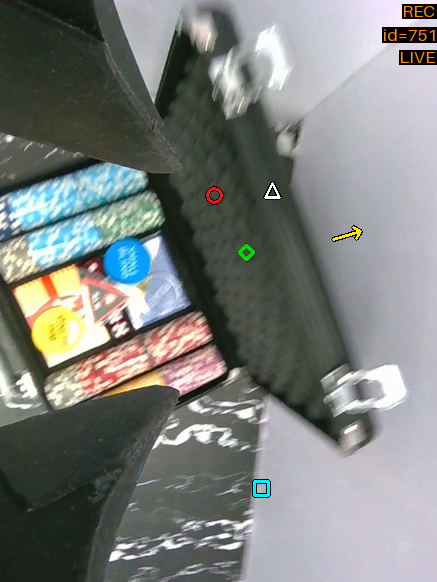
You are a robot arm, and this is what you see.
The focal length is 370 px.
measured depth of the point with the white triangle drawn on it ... 21.4 cm
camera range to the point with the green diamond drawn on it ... 29.1 cm
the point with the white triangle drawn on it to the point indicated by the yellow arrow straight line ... 17.2 cm
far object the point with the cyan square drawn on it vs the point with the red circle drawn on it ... The point with the cyan square drawn on it
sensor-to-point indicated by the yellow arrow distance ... 35.1 cm
